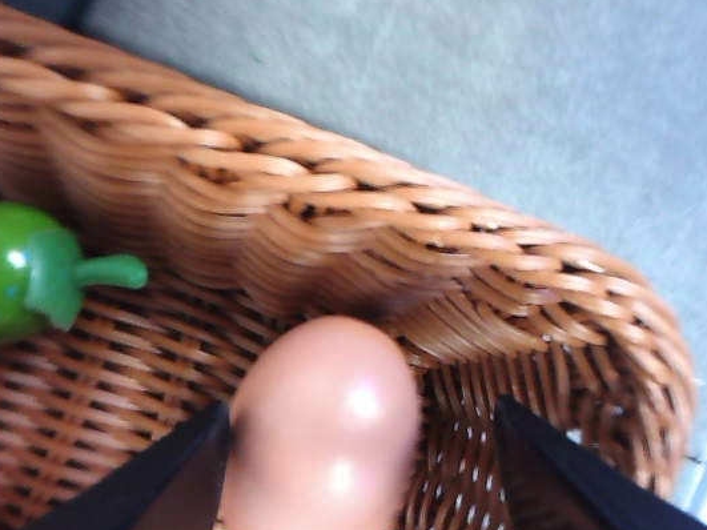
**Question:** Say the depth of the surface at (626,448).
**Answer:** 12.1 centimetres from the camera.

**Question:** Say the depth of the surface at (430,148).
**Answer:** 17.6 centimetres from the camera.

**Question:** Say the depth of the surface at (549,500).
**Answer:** 9.5 centimetres from the camera.

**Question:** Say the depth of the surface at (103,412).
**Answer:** 16.1 centimetres from the camera.

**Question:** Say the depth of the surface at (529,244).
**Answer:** 11.7 centimetres from the camera.

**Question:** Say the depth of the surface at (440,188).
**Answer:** 11.6 centimetres from the camera.

